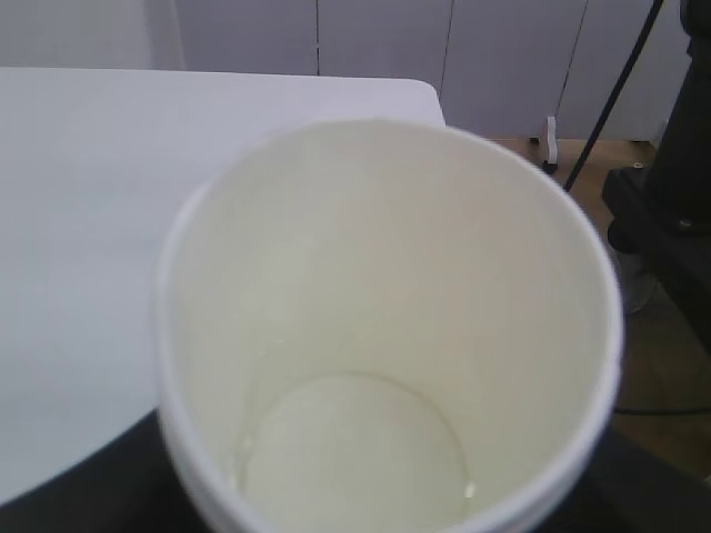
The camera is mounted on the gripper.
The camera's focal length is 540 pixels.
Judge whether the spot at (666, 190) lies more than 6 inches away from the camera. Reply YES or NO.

YES.

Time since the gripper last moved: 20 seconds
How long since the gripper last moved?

The gripper last moved 20 seconds ago.

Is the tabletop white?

Yes, the tabletop is white.

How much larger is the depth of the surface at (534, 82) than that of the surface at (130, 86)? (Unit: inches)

50.6 inches.

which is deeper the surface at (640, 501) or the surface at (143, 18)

The surface at (143, 18).

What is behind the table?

Pale grey panels

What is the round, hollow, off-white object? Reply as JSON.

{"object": "cup"}

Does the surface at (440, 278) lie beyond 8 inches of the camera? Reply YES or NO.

NO.

